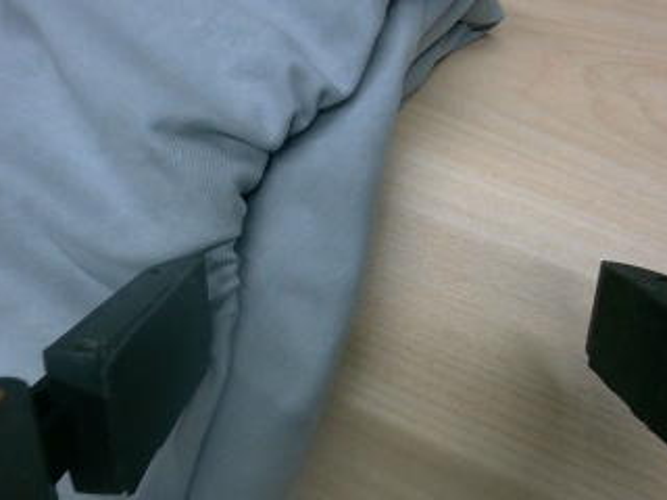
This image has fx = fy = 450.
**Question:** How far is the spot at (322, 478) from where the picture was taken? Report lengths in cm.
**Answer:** Approx. 10 centimetres

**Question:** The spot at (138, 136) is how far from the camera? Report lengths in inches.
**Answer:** Approx. 4 inches

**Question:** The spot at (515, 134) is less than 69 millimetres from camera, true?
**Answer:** No

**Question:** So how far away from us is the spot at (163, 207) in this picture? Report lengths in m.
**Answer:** Approx. 0.09 metres

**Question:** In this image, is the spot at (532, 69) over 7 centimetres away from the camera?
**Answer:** Yes

